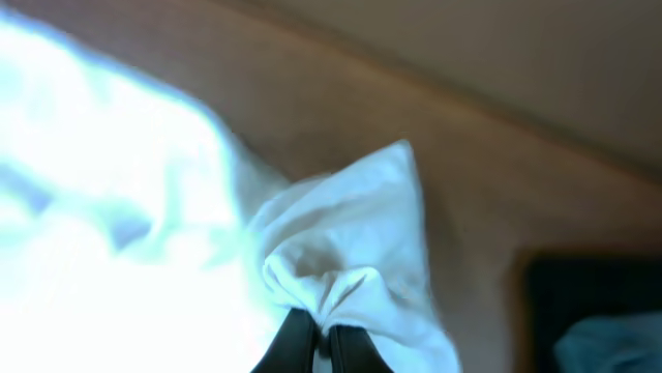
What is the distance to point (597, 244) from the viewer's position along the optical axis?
0.839 feet

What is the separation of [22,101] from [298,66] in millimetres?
208

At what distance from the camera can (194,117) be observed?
0.219m

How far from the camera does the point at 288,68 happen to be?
26.4 cm

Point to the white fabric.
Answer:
(341, 280)

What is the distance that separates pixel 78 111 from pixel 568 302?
366 mm

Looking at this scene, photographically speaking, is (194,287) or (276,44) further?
(276,44)

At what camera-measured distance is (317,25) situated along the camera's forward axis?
10.37 inches

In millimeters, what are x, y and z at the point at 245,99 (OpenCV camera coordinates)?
(-63, -65, 257)

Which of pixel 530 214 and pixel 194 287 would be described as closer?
pixel 194 287

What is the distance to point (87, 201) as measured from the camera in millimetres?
239

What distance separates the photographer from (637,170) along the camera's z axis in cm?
26.9

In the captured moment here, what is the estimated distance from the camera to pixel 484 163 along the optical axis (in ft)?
0.856

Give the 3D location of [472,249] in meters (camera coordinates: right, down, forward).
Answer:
(0.107, 0.047, 0.248)

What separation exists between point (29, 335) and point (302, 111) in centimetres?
23.9

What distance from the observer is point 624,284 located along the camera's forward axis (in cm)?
22.4

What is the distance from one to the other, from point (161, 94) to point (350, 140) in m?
0.135
